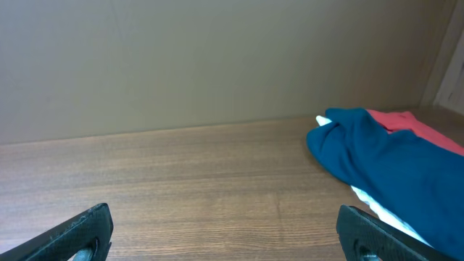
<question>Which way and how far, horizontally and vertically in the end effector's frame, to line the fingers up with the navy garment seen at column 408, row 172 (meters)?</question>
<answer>0.244 meters to the right, then 0.115 meters down</answer>
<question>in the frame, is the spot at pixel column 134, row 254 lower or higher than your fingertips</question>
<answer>lower</answer>
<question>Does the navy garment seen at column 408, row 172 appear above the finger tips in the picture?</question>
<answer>yes</answer>
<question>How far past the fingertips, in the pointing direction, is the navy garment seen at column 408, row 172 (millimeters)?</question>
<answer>196 millimeters</answer>
